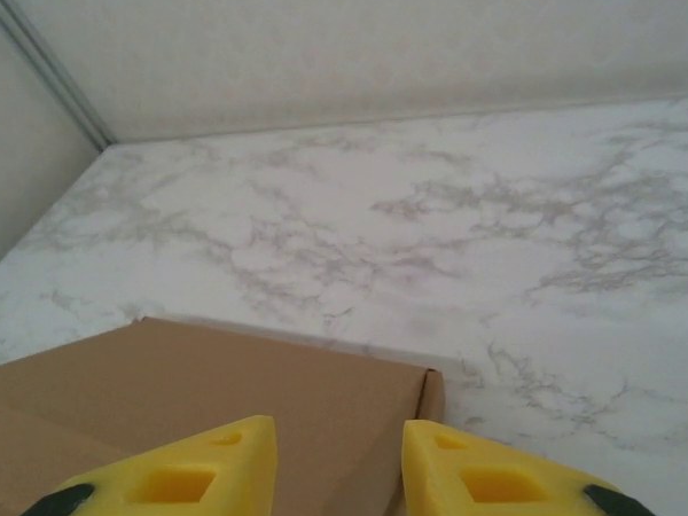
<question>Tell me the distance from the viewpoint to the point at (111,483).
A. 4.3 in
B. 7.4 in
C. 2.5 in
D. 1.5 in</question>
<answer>C</answer>
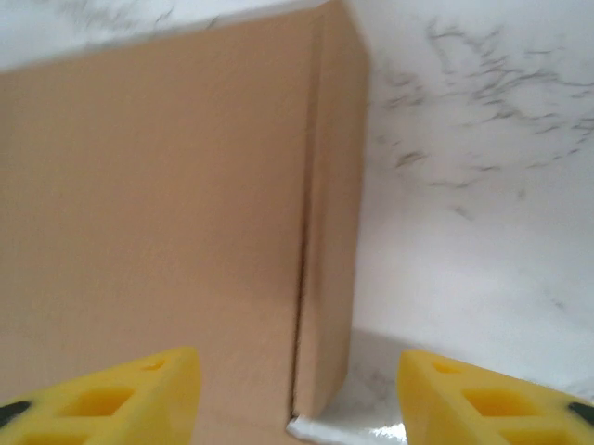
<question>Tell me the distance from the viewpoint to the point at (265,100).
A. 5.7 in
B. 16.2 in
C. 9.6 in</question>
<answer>A</answer>
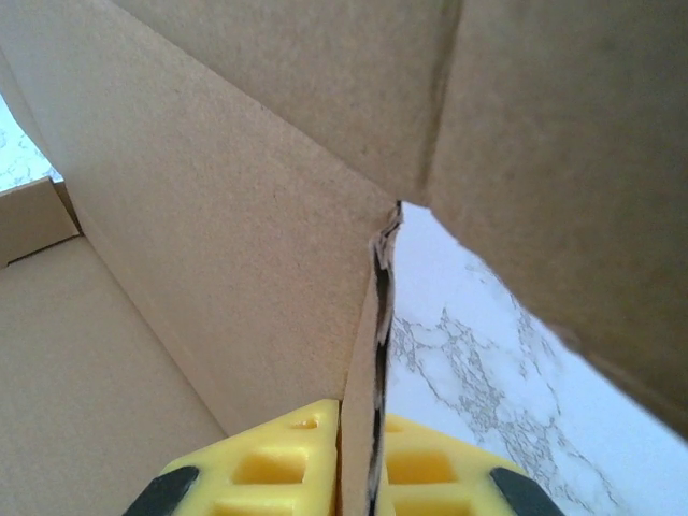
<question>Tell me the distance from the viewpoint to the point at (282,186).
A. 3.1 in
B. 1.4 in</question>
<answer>A</answer>
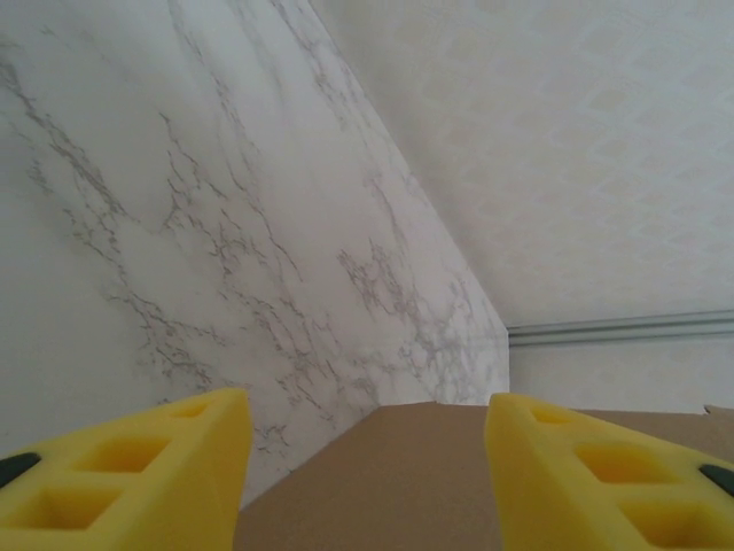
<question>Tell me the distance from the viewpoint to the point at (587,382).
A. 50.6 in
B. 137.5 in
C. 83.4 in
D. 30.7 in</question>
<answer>D</answer>
